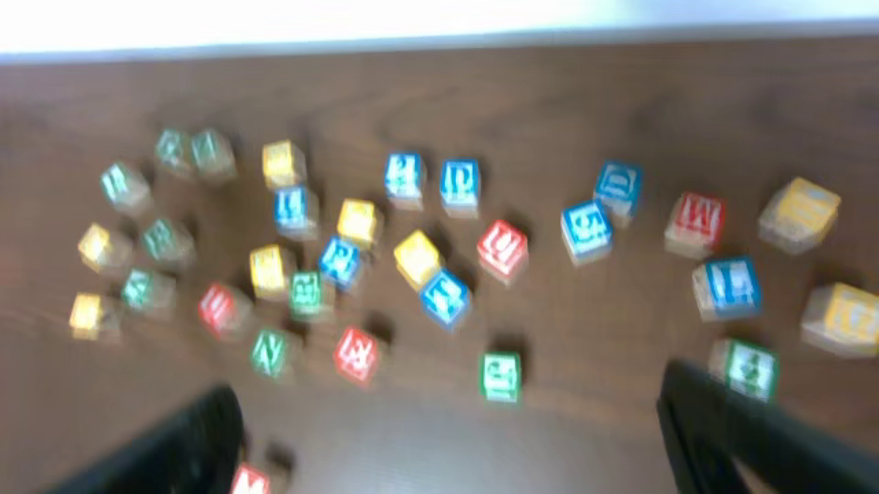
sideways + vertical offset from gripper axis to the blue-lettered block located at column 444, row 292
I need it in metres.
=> Right 0.006 metres; down 0.112 metres.
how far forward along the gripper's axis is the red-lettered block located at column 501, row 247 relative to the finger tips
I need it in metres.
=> Roughly 0.252 metres.
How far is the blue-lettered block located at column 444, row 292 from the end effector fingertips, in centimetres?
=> Roughly 26.2 centimetres.
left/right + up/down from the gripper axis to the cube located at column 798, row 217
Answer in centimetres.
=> Right 25.6 centimetres; down 4.1 centimetres.
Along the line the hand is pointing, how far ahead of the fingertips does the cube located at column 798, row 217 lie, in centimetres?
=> Roughly 22.3 centimetres.
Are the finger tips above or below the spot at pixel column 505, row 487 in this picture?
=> Above.
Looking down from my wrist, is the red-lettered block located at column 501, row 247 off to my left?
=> No.
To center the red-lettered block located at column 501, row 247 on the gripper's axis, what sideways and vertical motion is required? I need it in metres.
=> Right 0.052 metres; down 0.079 metres.
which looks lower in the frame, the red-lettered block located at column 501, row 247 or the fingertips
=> The fingertips.
